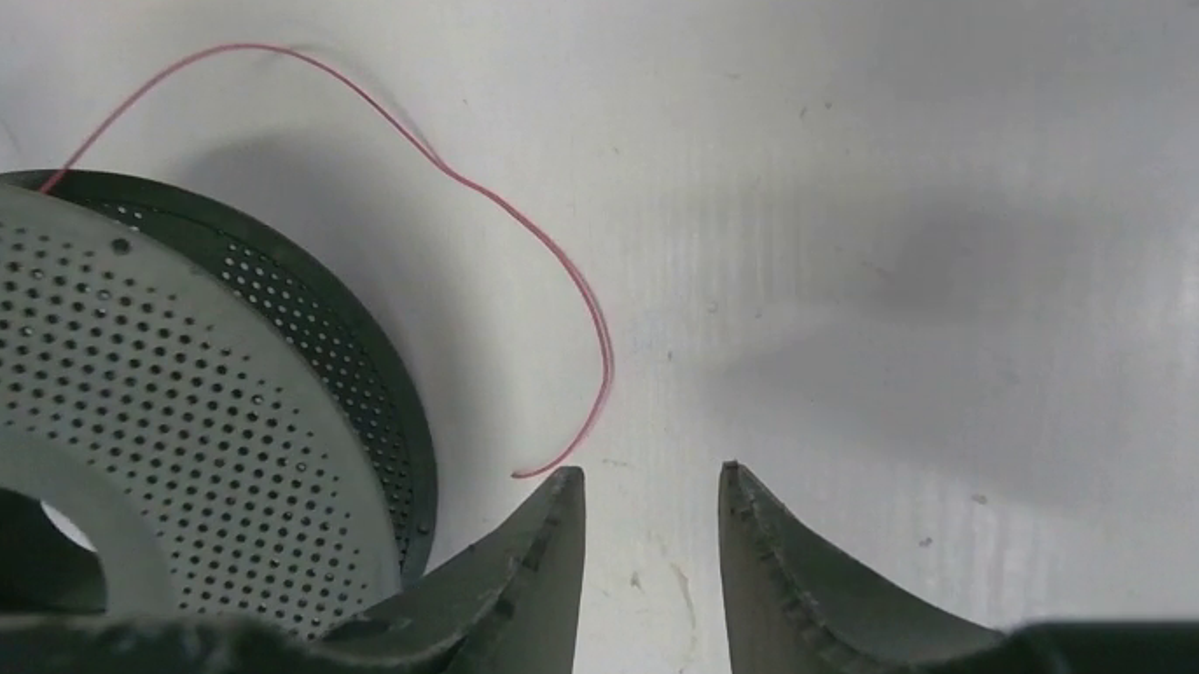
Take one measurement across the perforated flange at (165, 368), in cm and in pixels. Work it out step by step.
Real size ≈ 7.1 cm
Edges: (71, 517), (220, 281)
Apparent size = √((220 - 71)² + (517 - 281)²) = 279 px
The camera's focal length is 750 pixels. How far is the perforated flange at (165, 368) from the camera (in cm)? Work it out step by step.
Distance from the camera = focal length × real size / apparent size = 750 × 7.1 / 279 = 19.1 cm
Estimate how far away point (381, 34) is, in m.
0.222
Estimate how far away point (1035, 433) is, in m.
0.159
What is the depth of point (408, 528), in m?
0.245
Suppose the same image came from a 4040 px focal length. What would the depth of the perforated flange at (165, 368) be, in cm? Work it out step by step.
Distance from the camera = focal length × real size / apparent size = 4040 × 7.1 / 279 = 102.8 cm
